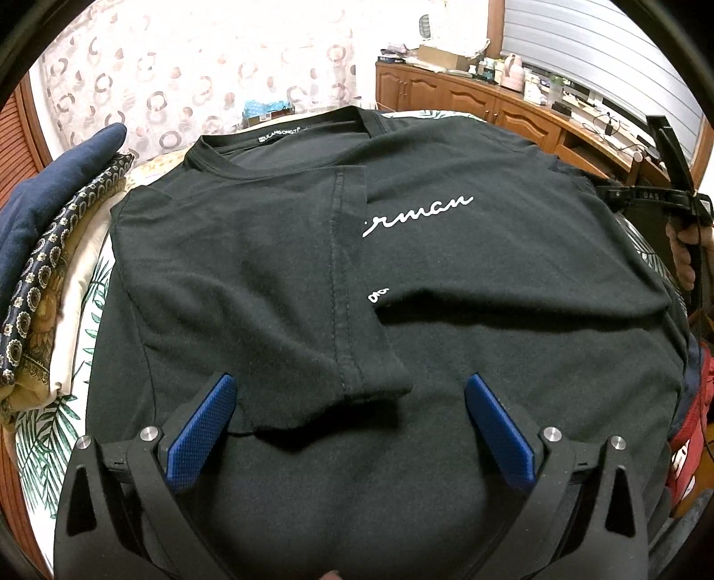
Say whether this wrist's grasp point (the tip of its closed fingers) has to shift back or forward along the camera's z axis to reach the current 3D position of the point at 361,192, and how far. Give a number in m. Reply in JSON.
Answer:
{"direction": "forward", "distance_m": 0.054}

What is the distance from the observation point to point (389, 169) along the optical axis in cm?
21.4

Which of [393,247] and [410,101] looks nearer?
[393,247]

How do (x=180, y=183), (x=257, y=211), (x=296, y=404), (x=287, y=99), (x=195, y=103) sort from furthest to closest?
(x=287, y=99), (x=195, y=103), (x=180, y=183), (x=257, y=211), (x=296, y=404)

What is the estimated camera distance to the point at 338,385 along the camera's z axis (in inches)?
3.20

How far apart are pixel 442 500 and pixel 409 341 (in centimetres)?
7.4

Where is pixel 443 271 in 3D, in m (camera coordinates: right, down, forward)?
(0.050, -0.016, 0.141)

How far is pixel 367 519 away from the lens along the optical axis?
3.14 inches

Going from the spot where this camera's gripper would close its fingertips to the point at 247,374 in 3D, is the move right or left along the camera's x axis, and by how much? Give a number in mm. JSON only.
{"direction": "left", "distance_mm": 40}

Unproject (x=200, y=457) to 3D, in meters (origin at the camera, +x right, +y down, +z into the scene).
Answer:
(-0.050, 0.052, 0.071)

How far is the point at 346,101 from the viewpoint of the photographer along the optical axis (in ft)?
5.536

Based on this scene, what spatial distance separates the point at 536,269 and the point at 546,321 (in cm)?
3.5

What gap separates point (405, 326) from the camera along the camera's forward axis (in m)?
0.132

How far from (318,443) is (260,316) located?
0.057m

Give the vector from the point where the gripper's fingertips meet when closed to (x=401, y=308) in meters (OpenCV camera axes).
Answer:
(0.026, -0.032, 0.003)

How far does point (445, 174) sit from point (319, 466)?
23.2cm

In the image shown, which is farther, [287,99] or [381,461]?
[287,99]

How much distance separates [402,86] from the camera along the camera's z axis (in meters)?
1.479

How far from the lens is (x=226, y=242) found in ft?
0.513

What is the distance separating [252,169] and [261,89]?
1.846m

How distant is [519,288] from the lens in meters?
0.131

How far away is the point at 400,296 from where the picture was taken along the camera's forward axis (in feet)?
0.421

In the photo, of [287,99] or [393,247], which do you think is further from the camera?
[287,99]

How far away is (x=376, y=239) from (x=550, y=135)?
129.6cm

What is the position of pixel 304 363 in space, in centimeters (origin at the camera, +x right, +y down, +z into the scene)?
(-1.5, 2.0, 8.9)

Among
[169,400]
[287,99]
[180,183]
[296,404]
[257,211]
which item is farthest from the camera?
[287,99]

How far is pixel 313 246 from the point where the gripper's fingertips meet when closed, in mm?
67
